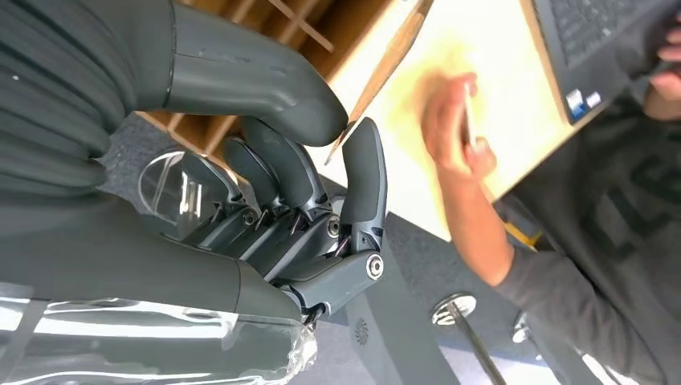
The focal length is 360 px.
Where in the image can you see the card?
[385, 65]

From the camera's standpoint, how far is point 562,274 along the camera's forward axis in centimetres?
47.1

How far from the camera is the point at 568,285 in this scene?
0.468m

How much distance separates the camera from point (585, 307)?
0.462 meters
